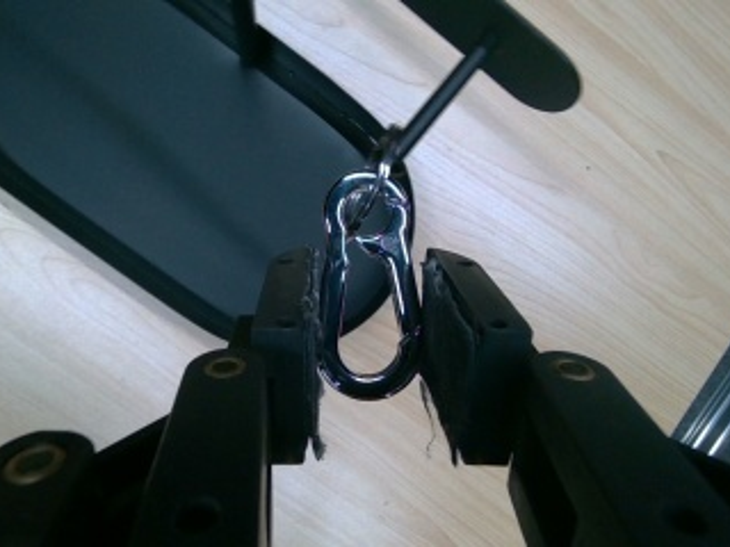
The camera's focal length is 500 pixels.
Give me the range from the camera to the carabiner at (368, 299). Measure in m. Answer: about 0.311 m
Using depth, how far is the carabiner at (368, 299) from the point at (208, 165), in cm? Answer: about 12.8 cm
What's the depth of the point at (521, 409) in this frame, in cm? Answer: about 7.7 cm
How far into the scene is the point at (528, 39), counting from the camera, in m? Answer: about 0.114 m
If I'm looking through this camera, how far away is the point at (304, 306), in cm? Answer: about 8.3 cm
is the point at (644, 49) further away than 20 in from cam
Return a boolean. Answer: false
